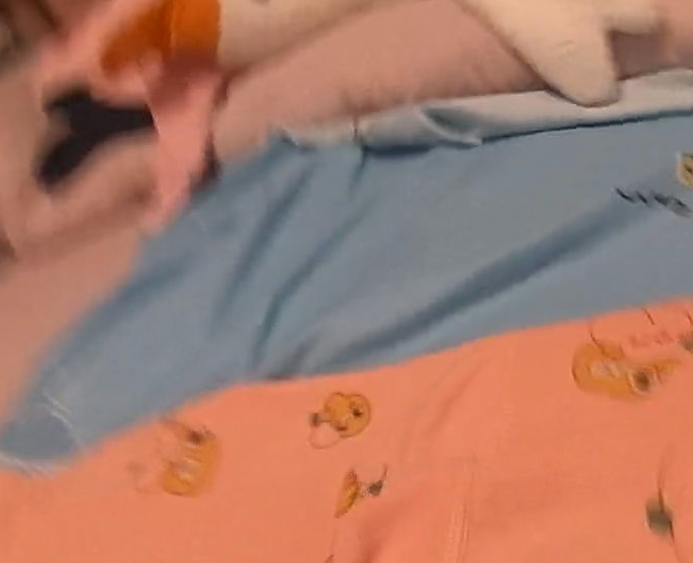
the spot at pixel (315, 315) camera range: 30.1 centimetres
true distance the trousers at (606, 505) to the spot at pixel (225, 170): 45.1 centimetres
measured depth of the trousers at (606, 505): 15.8 centimetres
the spot at pixel (225, 170) distance from lens: 54.3 centimetres
